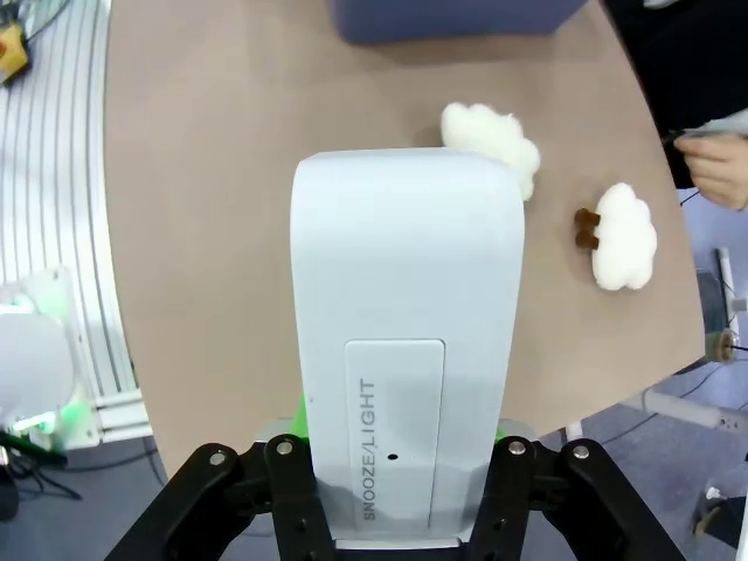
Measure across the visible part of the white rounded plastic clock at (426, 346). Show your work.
Physical size ~ 4.3 cm
Opposite edges: (299, 351), (511, 344)
Size in pixels = sqrt((511 - 299)**2 + (351 - 344)**2) = 212 px
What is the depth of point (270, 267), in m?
0.35
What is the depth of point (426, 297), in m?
0.08
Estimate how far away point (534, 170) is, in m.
0.35
